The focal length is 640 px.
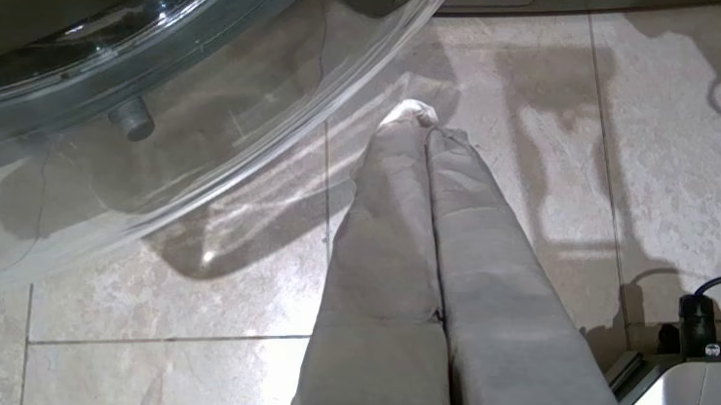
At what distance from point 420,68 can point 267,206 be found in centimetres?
25.2

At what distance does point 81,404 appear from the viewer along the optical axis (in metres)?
0.702

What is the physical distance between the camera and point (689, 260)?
73.3 centimetres

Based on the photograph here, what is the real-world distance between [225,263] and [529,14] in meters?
0.481

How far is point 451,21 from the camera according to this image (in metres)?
0.791

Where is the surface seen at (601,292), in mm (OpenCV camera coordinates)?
(274, 102, 726)

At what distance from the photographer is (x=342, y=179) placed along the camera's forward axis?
2.460 ft

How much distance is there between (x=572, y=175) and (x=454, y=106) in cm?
16.2

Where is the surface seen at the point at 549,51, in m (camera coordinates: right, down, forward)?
(0.234, -0.190, 0.784)

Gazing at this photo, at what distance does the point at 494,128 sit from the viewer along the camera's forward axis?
76.4cm

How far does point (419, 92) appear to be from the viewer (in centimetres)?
77.1

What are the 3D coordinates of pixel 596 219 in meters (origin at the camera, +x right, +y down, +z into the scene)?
(0.275, 0.019, 0.742)

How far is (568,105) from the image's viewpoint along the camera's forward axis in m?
0.770

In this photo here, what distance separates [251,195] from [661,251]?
480mm

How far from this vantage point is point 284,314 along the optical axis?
2.364 feet

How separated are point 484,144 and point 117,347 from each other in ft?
1.573

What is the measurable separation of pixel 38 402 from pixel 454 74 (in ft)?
1.984

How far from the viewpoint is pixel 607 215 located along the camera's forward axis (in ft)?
2.438
